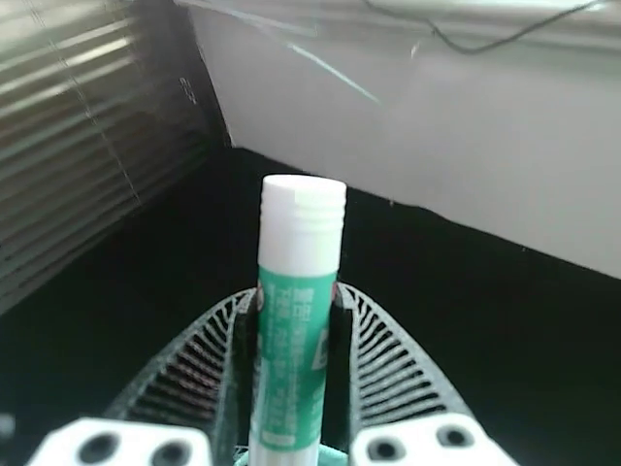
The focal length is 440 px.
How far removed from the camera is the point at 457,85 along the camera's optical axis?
1.433 ft

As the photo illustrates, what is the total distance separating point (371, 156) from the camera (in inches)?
23.79

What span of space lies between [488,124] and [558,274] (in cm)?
18.5

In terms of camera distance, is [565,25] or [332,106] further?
[332,106]

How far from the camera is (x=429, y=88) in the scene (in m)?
0.460

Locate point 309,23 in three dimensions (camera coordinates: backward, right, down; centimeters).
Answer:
(-47.2, 0.3, -21.7)

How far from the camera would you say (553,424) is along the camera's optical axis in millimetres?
373

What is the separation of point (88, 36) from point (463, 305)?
0.601m

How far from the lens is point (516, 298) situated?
0.475m

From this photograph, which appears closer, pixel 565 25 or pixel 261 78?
pixel 565 25

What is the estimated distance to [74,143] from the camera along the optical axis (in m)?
0.641

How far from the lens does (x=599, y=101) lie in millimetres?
361

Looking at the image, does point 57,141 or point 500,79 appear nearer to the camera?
point 500,79

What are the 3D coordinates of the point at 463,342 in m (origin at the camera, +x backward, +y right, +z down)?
(-0.451, 0.160, 0.118)

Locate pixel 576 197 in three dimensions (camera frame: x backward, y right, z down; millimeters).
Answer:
(-438, 268, -29)

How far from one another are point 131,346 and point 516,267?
0.476 metres

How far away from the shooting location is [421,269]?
0.538 metres

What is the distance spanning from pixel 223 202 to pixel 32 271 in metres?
0.303

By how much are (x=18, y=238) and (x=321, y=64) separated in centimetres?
48.5

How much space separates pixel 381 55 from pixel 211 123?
1.427 ft

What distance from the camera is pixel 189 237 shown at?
0.699m
